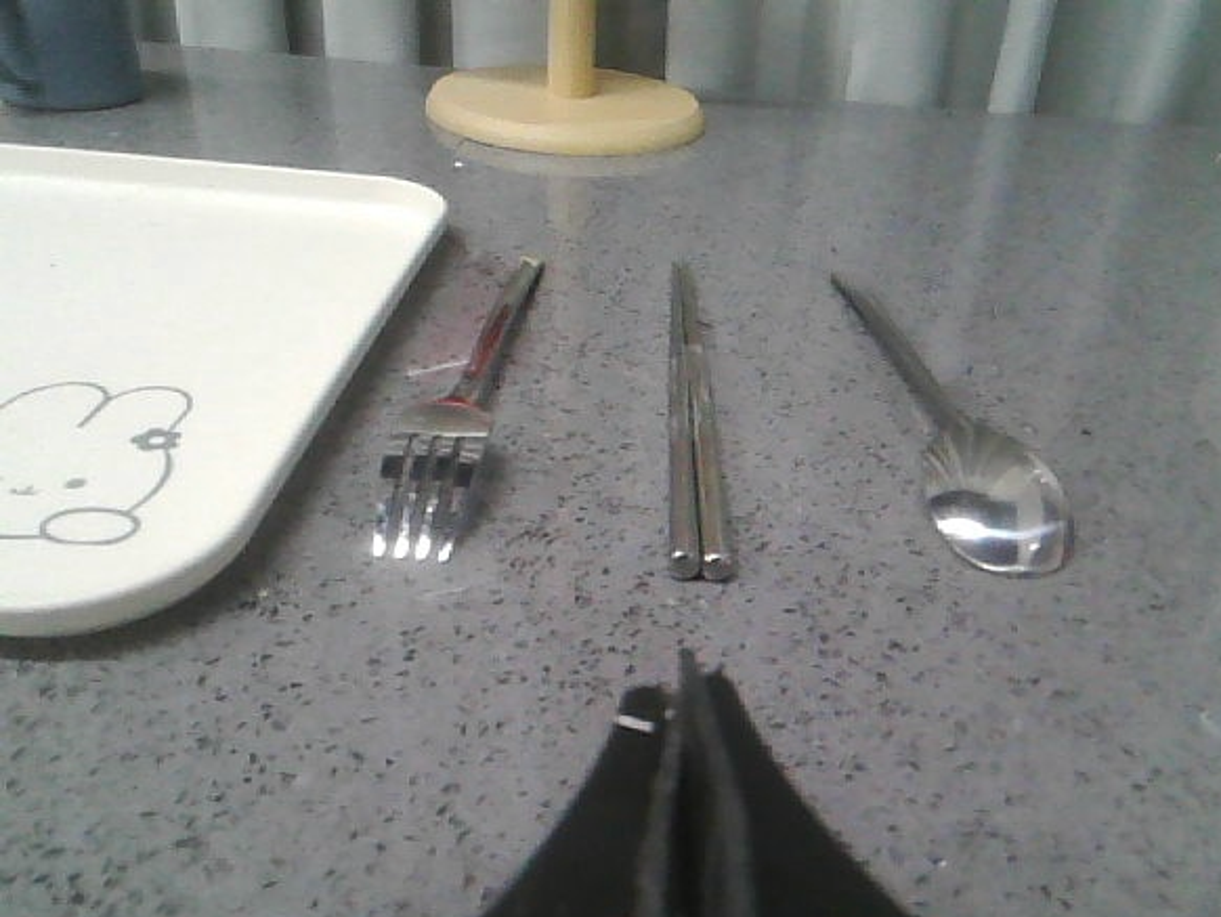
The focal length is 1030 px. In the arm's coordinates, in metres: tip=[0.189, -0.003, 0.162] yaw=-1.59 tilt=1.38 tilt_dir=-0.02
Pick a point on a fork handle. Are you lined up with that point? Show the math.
Fork handle: at (506, 330)
Going straight down, the gripper lands: below the image
Error right in the image: about -0.054 m
Error up in the image: about 0.225 m
Image right, in the arm's axes = (cos(yaw), sin(yaw)) = (cos(-1.59), sin(-1.59)) = (-0.019, -1.000)
Image up, in the arm's axes = (-sin(yaw), cos(yaw)) = (1.000, -0.019)
Move = error right * image right + error up * image up = -0.054 * (-0.019, -1.000) + 0.225 * (1.000, -0.019) = (0.226, 0.050) m
New position = tip + move = (0.189, -0.003) + (0.226, 0.050) = (0.415, 0.047) m
Length of the move = sqrt(0.226^2 + 0.050^2) = 0.231 m
Lined up (within 0.02 m)? 0.231 >= 0.02, so no
